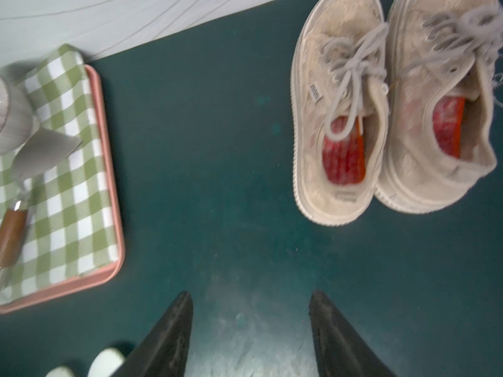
[request] Does the beige shoes at (339, 130) lie closer than 6 cm to the tips of the claw?
[reply] no
[request] Am I, at my fingertips, closer than 10 cm to the checked cloth at (69, 208)?
[reply] no
[request] image from the wrist: is it up or down to get on the red insole at (343, 156)
[reply] up
[request] From the tips of the fingers, how far is it to the pink tray at (119, 244) in cm?
[reply] roughly 24.5 cm
